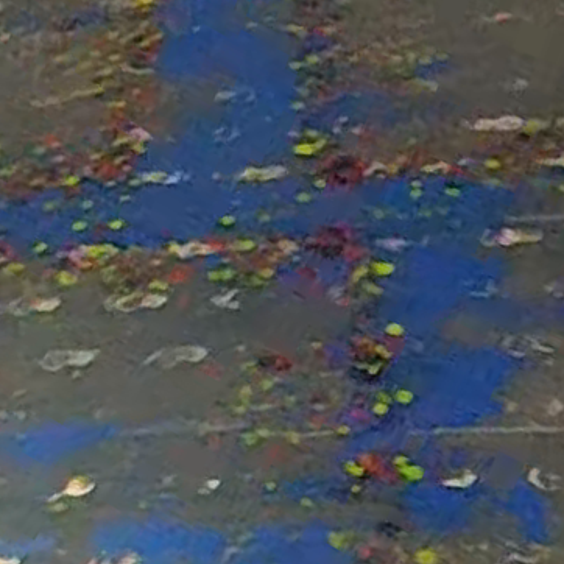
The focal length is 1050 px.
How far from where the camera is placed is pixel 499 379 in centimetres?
68.0

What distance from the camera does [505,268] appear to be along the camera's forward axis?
2.435 ft

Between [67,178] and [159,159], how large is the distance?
74 millimetres

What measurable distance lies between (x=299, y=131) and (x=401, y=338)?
0.228 meters

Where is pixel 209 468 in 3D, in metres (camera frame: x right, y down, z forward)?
(-0.044, 0.114, 0.638)

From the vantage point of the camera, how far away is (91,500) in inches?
24.77

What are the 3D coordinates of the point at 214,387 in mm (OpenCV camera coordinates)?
(-44, 69, 681)

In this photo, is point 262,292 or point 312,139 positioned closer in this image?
point 262,292

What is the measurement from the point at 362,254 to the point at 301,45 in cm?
26.0

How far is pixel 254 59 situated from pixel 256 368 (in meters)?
0.342

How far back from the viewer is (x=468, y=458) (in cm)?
63.9

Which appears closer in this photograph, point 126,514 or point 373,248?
point 126,514

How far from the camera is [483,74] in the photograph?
892mm

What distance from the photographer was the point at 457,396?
26.38 inches

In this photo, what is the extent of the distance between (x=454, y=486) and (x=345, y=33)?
46.2cm

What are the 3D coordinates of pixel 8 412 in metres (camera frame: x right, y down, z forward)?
(-0.177, 0.084, 0.670)

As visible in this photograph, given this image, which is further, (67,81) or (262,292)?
(67,81)

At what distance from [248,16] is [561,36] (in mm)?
276

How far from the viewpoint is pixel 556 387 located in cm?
67.4

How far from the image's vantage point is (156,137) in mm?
850

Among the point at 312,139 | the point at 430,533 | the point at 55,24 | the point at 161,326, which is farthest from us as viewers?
the point at 55,24

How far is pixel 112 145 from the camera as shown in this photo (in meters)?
0.843

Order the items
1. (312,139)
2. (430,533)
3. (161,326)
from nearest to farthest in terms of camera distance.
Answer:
(430,533), (161,326), (312,139)
